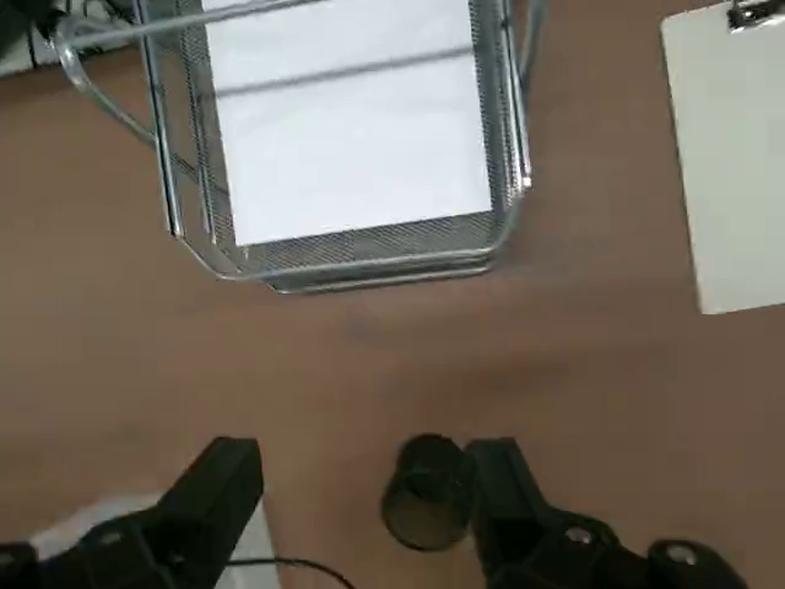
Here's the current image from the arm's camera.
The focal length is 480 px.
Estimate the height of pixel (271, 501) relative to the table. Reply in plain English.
It's 0.0 cm up.
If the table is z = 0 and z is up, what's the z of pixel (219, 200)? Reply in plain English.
Its height is 13.4 cm.
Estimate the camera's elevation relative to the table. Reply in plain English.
It's 53.6 cm up.
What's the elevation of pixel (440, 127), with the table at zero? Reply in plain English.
It's 15.7 cm up.
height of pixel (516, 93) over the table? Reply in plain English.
Its height is 18.8 cm.
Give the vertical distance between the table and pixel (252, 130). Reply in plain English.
It's 15.8 cm up.
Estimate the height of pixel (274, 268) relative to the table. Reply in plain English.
It's 15.2 cm up.
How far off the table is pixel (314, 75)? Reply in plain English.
It's 15.8 cm up.
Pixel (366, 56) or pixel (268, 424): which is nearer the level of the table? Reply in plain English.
It's pixel (268, 424).
